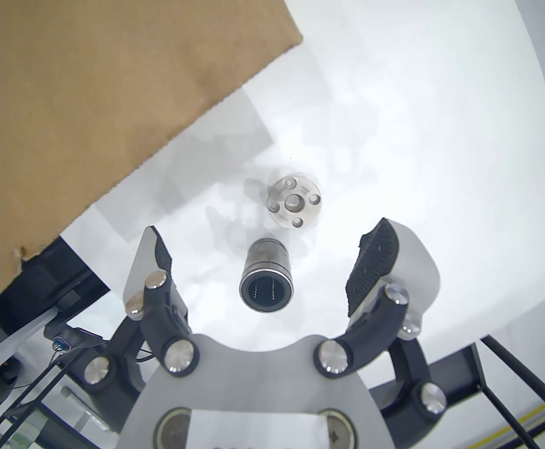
[INFO] the round metal flange near x=294, y=201 measured width (inches): 2.2
